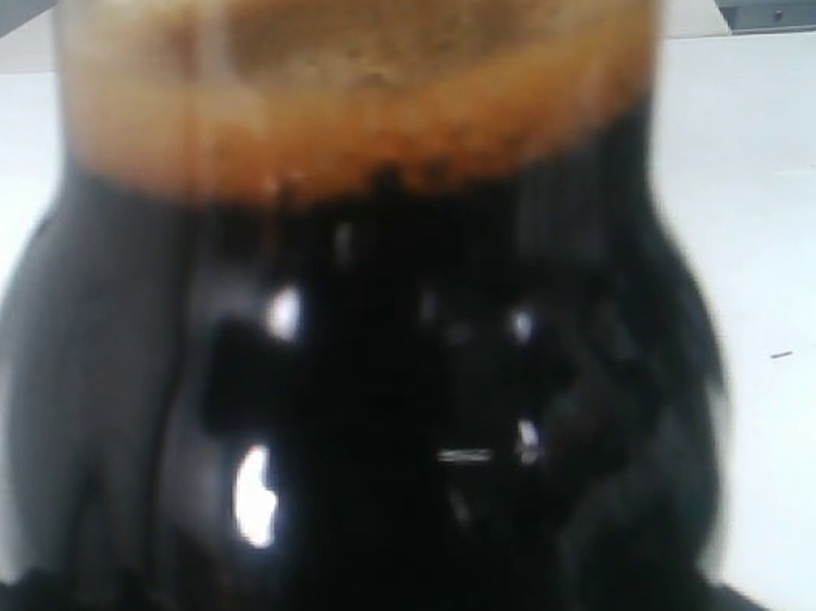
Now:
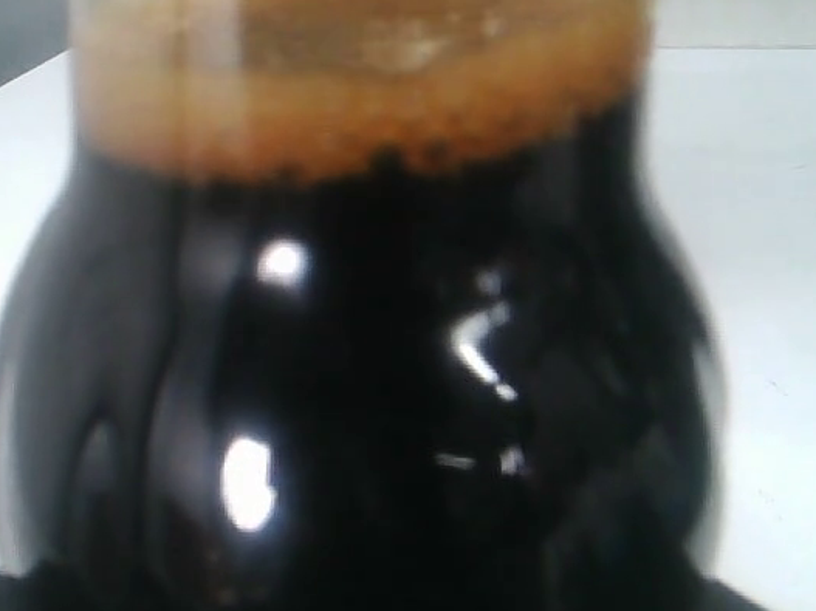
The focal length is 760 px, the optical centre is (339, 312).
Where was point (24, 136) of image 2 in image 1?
out of view
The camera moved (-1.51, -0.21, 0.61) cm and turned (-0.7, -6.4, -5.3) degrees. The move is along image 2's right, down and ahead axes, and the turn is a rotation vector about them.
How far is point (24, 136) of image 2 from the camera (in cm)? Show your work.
Match in image 1: out of view, so can't triangulate
Depth ~ 57.2 cm
